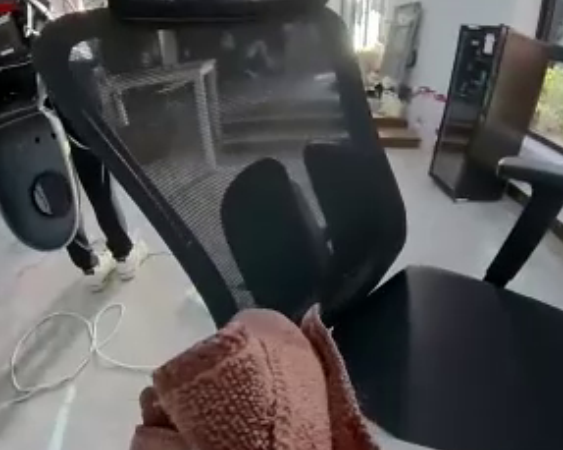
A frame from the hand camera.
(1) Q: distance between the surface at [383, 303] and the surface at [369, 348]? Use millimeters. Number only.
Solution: 111
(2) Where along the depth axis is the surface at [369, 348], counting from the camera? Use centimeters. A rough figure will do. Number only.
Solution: 43
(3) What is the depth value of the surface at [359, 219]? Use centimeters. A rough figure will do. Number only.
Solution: 54
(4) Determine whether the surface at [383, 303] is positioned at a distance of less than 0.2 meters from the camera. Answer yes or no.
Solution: no
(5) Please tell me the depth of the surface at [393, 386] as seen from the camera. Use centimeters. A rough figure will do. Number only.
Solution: 36
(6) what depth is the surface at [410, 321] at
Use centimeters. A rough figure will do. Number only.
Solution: 46
